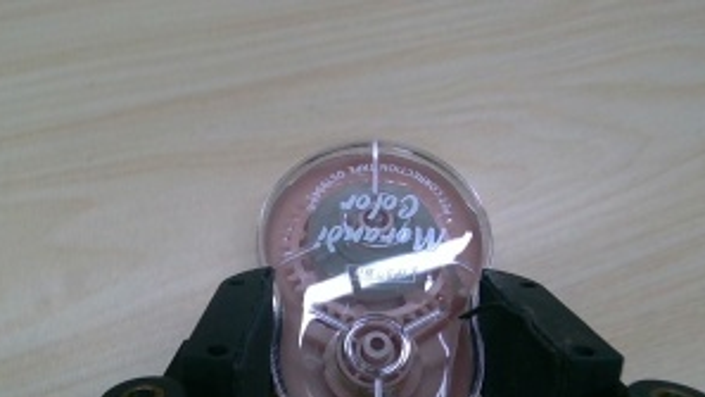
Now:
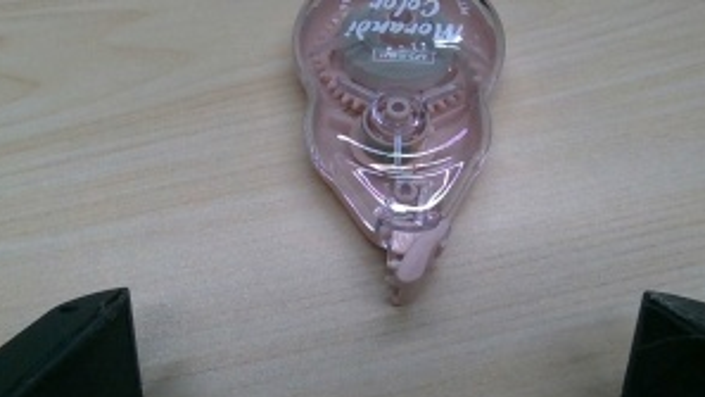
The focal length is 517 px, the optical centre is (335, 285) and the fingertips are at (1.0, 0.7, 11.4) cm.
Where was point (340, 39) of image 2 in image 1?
[309, 249]
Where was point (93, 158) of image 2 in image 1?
out of view
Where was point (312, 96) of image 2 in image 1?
[281, 319]
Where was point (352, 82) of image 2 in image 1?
[325, 304]
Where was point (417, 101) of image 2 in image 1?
[398, 331]
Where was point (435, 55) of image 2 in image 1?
[416, 272]
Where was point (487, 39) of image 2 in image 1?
[472, 242]
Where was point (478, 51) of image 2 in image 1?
[463, 261]
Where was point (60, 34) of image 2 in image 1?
out of view
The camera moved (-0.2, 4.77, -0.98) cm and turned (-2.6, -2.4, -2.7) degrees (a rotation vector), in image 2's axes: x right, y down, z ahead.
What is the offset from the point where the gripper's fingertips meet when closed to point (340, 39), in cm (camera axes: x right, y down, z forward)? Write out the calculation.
Same point in image 1: (309, 249)
Lens distortion: small
With the camera's turn undone = (309, 249) rotated by (2.6, 2.4, 2.7) degrees = (333, 225)
Disparity in y = 225 − 39 = 186 px
Pixels from centre = 225 − 285 = -60 px
Depth = (focal length × move down − pixels from centre × move ahead) ÷ disparity = (517 × 4.77 − (-60) × (-0.98)) ÷ 186 = (2466.09 − 58.8) ÷ 186 = 2407.29 ÷ 186 = 12.9 cm
Right of the camera = (x − centre x) × depth ÷ focal length = (340 − 335) × 12.9 ÷ 517 = 0.1 cm
Down from the camera = (y − centre y) × depth ÷ focal length = (39 − 285) × 12.9 ÷ 517 = -6.1 cm
Offset = (right, down, depth) − fingertips = (0.1, -6.1, 12.9) − (1.0, 0.7, 11.4) = (-0.9, -6.8, 1.5) cm
Between the fingers? no
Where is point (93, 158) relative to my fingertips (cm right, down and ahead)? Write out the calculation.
Same point in image 1: out of view, so can't triangulate
Depth ≈ 12.5 cm
Right of the camera = (x − centre x) × depth ÷ focal length = (93 − 335) × 12.5 ÷ 517 = -5.9 cm
Down from the camera = (y − centre y) × depth ÷ focal length = (158 − 285) × 12.5 ÷ 517 = -3.1 cm
Offset = (right, down, depth) − fingertips = (-5.9, -3.1, 12.5) − (1.0, 0.7, 11.4) = (-6.9, -3.8, 1.1) cm
Between the fingers? no
